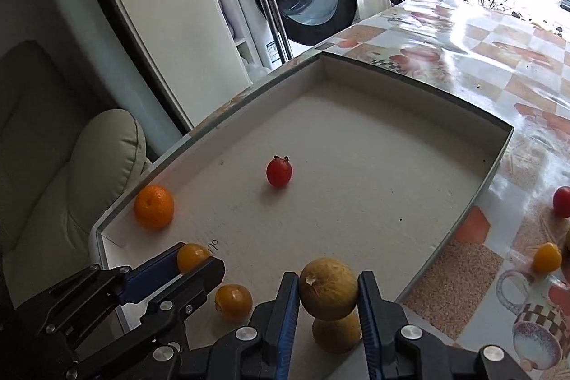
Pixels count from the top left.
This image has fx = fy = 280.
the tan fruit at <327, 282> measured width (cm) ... 2.3
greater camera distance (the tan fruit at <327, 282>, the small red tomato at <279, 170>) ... small red tomato
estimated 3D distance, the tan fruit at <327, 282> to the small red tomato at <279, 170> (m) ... 0.114
